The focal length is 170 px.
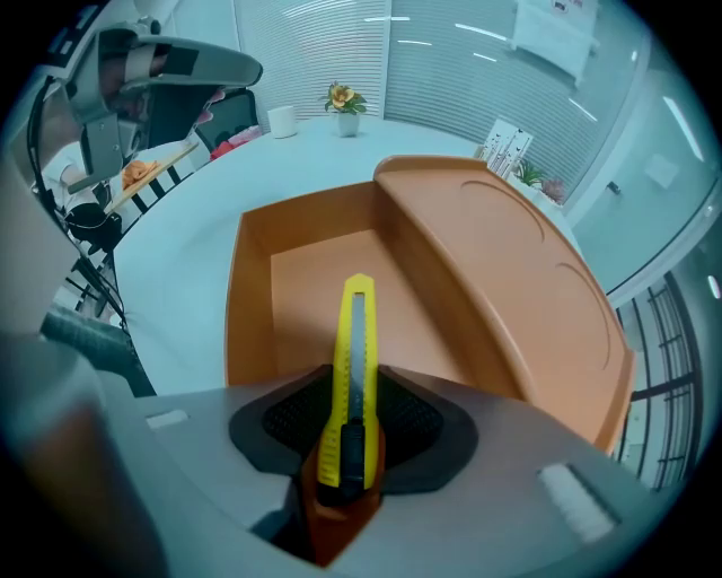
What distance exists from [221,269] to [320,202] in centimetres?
12.5

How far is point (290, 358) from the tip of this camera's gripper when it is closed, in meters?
0.043

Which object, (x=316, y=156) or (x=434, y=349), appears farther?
(x=316, y=156)

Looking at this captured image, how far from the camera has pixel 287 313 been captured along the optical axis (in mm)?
131

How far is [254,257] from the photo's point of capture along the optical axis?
0.405ft

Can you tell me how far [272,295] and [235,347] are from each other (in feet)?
0.232

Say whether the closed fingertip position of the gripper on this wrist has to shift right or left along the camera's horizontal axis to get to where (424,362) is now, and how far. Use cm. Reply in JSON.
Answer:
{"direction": "right", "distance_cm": 5.3}

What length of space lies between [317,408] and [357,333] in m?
0.053

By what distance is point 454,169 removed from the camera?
0.439 ft

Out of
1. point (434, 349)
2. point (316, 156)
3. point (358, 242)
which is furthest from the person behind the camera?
point (316, 156)

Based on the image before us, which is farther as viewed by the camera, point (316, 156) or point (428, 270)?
point (316, 156)

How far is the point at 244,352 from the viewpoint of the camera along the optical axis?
8.0 cm

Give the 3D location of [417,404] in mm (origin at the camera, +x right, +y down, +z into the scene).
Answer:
(25, 51, 62)

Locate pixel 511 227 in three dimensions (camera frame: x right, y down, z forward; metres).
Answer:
(0.112, -0.042, 0.097)

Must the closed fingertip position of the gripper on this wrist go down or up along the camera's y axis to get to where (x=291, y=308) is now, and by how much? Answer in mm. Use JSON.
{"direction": "up", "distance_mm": 34}

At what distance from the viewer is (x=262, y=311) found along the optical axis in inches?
4.55

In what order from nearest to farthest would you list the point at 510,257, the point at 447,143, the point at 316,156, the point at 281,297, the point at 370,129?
1. the point at 510,257
2. the point at 281,297
3. the point at 316,156
4. the point at 447,143
5. the point at 370,129

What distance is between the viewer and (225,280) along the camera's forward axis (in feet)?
0.469

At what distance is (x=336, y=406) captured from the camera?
3.76 inches

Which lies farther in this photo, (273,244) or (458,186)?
(273,244)

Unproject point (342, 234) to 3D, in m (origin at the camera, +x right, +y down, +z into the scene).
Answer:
(-0.016, -0.051, 0.167)

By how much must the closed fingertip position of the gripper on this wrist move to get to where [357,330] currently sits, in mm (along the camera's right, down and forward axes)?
(6, -22, 8)

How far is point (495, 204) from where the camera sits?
0.361 feet

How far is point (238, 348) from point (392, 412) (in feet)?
0.294

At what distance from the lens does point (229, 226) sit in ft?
0.613

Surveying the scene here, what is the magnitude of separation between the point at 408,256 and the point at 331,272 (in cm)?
6.7

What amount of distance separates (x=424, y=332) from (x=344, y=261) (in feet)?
0.297
